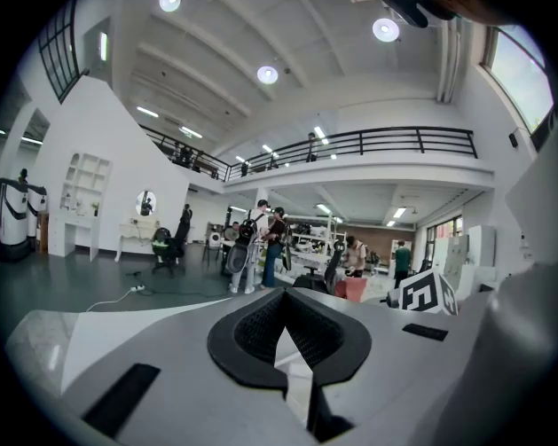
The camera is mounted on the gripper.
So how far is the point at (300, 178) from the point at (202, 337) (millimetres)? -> roughly 3006 millimetres
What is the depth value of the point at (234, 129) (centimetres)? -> roughly 522.2 centimetres
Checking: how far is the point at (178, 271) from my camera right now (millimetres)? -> roughly 2128 millimetres
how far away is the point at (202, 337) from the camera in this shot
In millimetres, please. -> roughly 124 millimetres
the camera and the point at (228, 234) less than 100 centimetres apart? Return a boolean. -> false
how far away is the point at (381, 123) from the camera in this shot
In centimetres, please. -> roughly 208.6 centimetres
